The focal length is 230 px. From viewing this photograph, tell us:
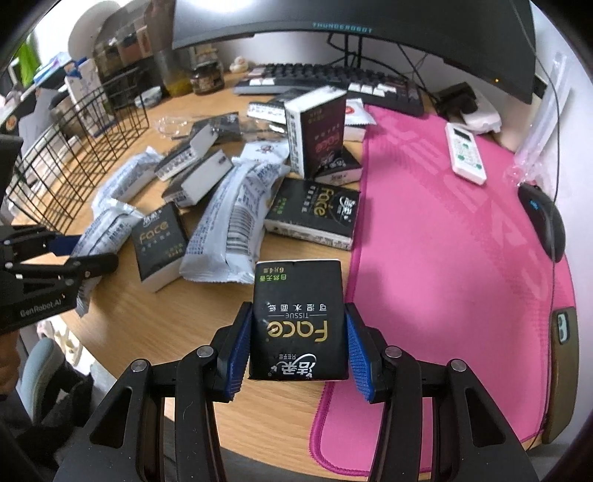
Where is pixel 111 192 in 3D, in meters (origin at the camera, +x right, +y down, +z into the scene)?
(-0.204, -0.063, 0.186)

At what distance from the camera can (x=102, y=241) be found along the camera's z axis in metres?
0.149

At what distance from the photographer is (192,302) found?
154mm

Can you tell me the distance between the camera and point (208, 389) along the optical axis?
6.0cm

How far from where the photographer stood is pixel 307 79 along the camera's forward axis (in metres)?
0.295

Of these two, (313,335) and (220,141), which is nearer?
(313,335)

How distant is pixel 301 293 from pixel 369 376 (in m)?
0.056

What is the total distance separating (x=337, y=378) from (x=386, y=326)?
0.063 metres

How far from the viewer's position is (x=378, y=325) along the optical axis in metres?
0.141

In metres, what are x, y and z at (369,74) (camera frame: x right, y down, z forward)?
(0.128, -0.310, 0.299)

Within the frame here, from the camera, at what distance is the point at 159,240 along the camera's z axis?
0.511 ft

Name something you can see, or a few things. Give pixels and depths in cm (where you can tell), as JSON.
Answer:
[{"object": "white remote", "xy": [464, 152], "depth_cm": 20.7}, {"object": "pink mat", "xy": [444, 222], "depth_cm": 18.0}, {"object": "monitor", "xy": [355, 30]}, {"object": "black mouse", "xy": [545, 219]}, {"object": "black keyboard", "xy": [333, 79], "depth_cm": 29.1}]

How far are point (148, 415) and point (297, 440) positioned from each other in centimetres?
10.3

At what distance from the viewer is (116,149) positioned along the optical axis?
0.283 m

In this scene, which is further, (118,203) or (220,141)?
(220,141)

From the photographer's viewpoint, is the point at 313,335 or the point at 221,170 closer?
the point at 313,335

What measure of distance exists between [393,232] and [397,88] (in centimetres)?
28.2

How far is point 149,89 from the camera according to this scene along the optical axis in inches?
14.17
